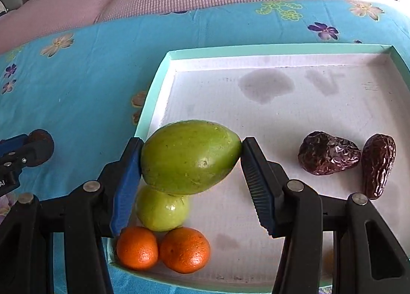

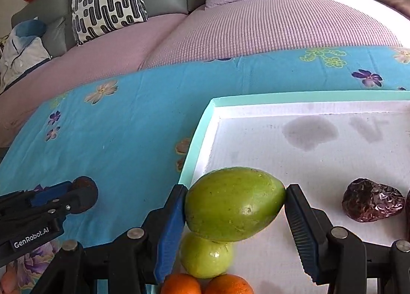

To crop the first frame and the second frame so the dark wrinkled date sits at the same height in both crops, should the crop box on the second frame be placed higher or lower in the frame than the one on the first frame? lower
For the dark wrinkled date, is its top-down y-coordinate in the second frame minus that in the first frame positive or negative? positive
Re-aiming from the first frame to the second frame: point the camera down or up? up
